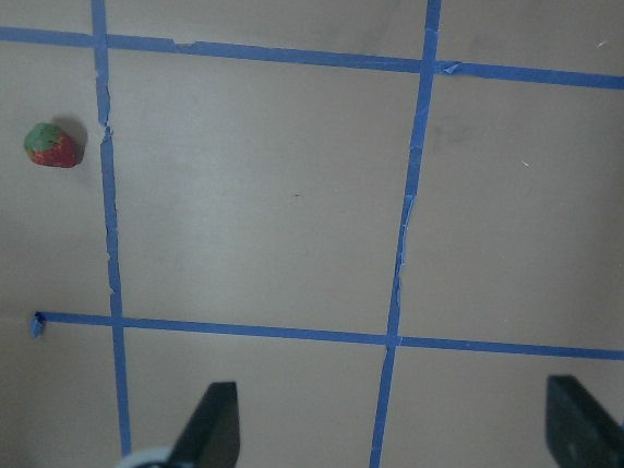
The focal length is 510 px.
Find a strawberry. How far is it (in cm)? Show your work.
Pixel: (49, 146)
Endpoints: (49, 165), (53, 124)
Size in pixels = sqrt((53 - 49)^2 + (165 - 124)^2) = 41 px
Real size ≈ 3.0 cm
Depth = focal length * real size / size in pixels = 510 * 3.0 / 41 = 37.3 cm
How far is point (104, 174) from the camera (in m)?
0.40
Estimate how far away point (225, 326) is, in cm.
44.6
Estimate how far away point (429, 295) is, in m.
0.44
